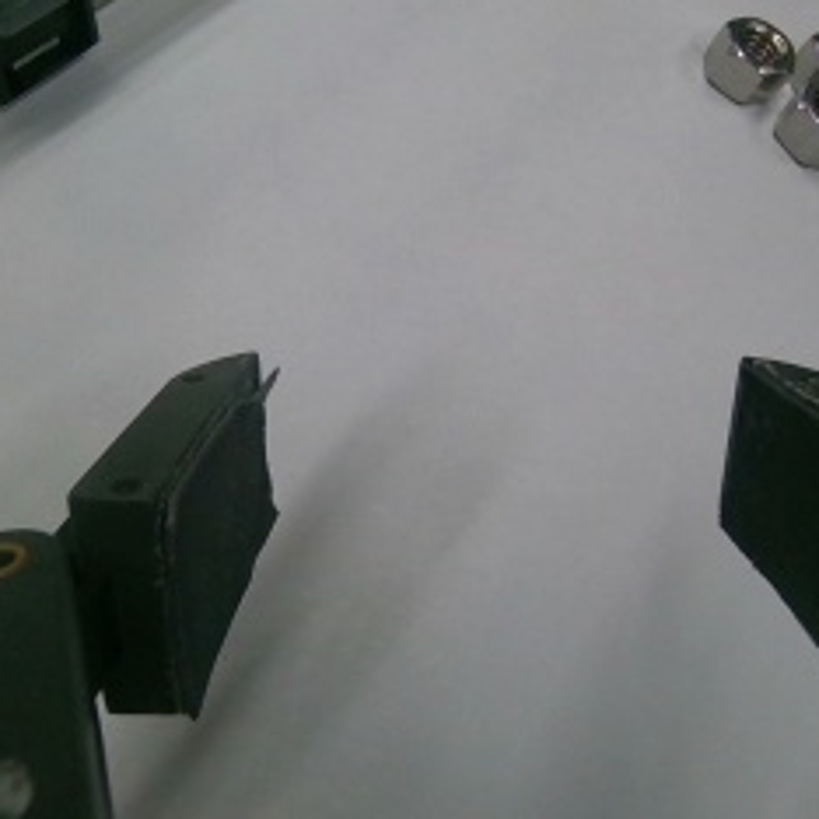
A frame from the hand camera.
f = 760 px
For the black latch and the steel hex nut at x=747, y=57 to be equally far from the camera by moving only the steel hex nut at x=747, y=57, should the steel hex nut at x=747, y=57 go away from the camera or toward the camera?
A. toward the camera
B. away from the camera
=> A
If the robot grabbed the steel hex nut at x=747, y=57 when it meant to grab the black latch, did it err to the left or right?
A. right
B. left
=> A
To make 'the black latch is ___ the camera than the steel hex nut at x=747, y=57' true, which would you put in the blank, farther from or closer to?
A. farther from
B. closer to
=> B
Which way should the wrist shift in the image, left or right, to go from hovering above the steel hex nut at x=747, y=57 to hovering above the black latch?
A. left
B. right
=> A
